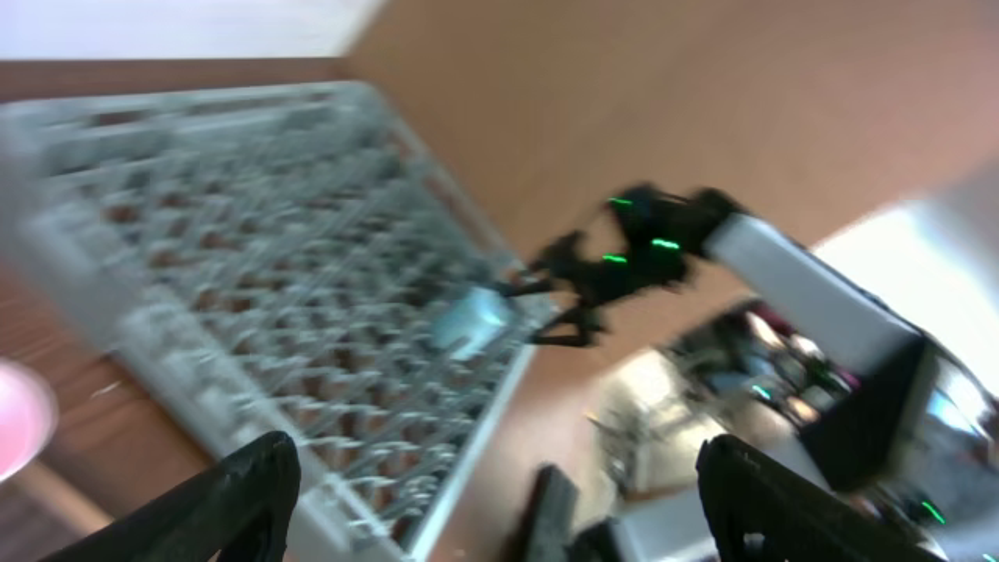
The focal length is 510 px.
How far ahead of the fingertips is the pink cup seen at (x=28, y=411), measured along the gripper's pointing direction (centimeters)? approximately 15.2 centimeters
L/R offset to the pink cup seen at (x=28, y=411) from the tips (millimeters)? 269 millimeters to the left
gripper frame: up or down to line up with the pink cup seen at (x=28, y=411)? down
